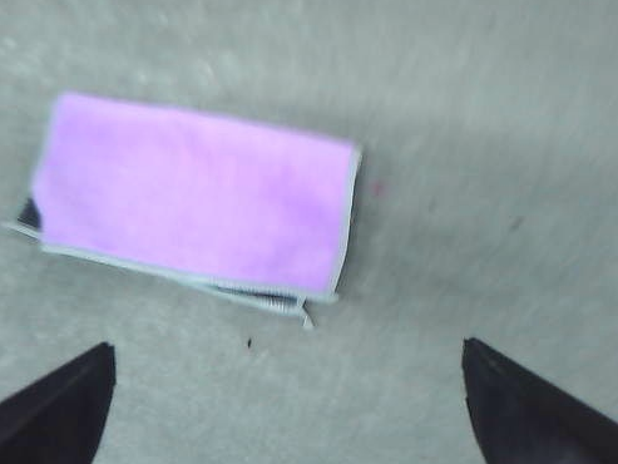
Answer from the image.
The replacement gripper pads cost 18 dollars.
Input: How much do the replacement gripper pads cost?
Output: The replacement gripper pads cost 18 dollars.
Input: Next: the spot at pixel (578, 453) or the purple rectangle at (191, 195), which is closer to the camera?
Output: The spot at pixel (578, 453)
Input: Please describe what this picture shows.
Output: A flat purple fabric-like item with pale edging lies on a grey surface, with two dark gripper fingers showing at the bottom corners.
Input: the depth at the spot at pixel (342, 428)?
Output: 342 millimeters
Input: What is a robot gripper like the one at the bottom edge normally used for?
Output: It is normally used for grasping and picking up objects.
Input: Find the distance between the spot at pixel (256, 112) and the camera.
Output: 413 millimeters
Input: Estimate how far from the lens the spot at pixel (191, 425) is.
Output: 353 millimeters
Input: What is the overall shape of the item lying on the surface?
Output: Roughly rectangular
